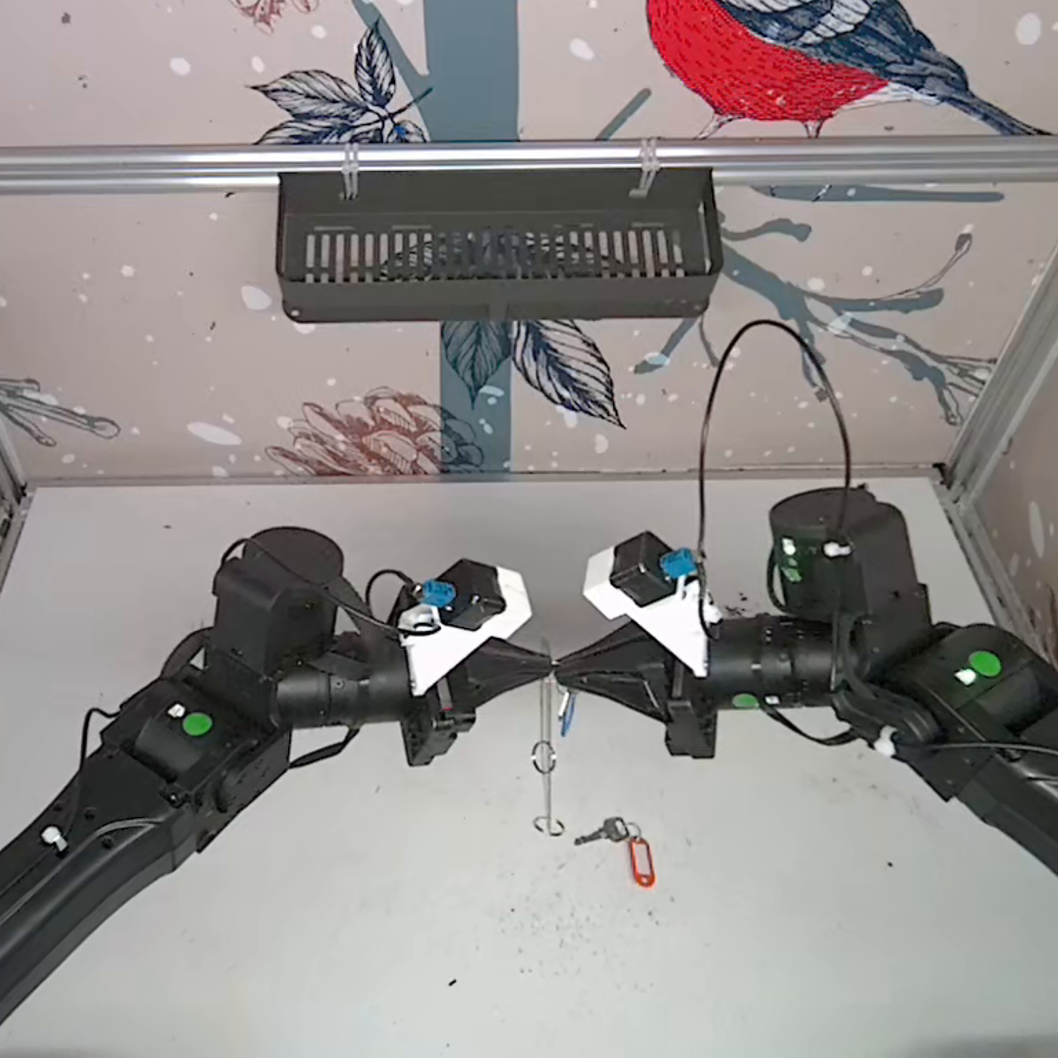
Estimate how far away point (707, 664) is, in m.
0.604
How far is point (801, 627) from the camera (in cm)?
59.1
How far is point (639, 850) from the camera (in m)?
0.929
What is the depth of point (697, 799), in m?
0.963
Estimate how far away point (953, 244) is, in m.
1.050
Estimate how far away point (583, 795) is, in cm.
97.2
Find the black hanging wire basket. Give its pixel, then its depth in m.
(409, 252), 1.099 m
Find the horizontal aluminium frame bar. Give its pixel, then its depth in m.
(843, 164), 0.972 m
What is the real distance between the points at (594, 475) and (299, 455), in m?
0.380
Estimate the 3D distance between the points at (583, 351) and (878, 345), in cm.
33.9
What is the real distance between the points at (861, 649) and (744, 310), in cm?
67.0
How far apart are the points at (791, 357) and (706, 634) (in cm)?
67.3
